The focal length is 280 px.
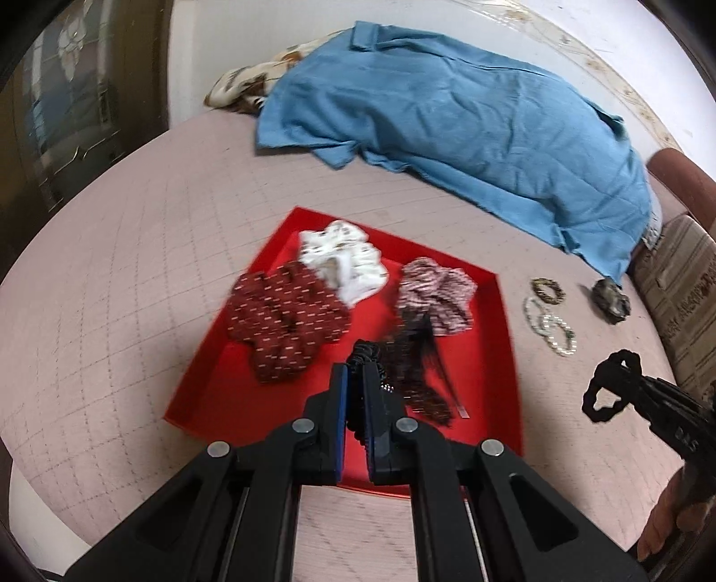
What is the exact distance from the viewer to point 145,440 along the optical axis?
129 millimetres

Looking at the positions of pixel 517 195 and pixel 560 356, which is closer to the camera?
pixel 560 356

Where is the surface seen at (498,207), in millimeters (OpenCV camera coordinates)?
(283, -184, 471)

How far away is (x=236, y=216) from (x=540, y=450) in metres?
0.414

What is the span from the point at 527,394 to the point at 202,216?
417 mm

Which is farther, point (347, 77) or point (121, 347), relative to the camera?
point (347, 77)

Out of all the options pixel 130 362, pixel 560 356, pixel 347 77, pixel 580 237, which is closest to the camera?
pixel 130 362

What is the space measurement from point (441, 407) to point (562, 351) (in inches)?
8.93

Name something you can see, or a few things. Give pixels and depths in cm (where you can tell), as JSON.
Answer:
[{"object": "dark red scrunchie", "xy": [287, 318], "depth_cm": 18.8}, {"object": "black beaded hair tie", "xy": [358, 354]}, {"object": "red tray", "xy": [202, 403], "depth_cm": 15.8}]

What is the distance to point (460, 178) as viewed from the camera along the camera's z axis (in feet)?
1.564

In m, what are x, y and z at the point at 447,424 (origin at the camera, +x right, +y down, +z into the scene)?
(0.066, 0.090, 0.176)

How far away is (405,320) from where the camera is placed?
21.1 cm

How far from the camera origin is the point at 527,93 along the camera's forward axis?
0.396m

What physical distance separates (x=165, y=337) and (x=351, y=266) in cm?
16.5

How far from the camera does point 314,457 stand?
0.228ft

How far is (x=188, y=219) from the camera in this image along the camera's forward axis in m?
0.279

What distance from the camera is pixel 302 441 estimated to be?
0.237 feet

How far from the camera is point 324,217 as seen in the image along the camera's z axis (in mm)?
272
